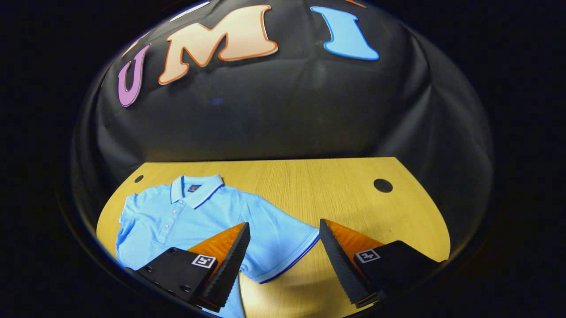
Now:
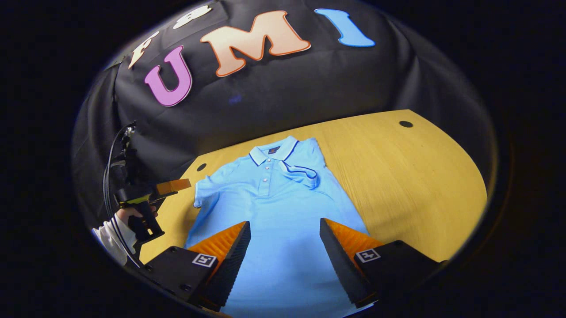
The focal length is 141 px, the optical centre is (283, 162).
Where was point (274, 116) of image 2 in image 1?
[209, 141]
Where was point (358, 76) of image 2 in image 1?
[336, 102]
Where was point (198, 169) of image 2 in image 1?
[135, 180]
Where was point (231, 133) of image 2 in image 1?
[168, 149]
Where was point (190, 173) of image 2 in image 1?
[130, 181]
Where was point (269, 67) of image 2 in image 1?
[214, 76]
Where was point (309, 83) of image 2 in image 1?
[258, 103]
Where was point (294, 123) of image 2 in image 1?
[231, 152]
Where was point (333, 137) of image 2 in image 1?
[262, 189]
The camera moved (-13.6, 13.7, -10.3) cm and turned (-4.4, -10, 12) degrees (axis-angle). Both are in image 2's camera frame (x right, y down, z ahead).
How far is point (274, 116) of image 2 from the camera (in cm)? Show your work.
Match in image 1: (209, 141)
Lens distortion: too large to triangulate
Estimated depth ≈ 51.7 cm
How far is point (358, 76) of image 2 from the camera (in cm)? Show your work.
Match in image 1: (336, 102)
Lens distortion: too large to triangulate
Estimated depth ≈ 38.3 cm
